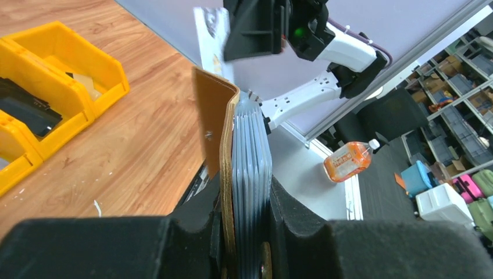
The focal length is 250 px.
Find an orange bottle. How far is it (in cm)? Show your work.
Position in the image: (350, 160)
Edge pixels: (326, 172), (379, 143)
Size in pixels = √((379 − 326)² + (172 − 143)²) = 60 px
True size ≈ 19.9 cm
Depth = focal length × true size / size in pixels = 250 × 19.9 / 60 = 82.9 cm
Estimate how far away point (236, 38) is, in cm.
23.2
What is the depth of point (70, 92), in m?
0.439
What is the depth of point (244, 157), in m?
0.101
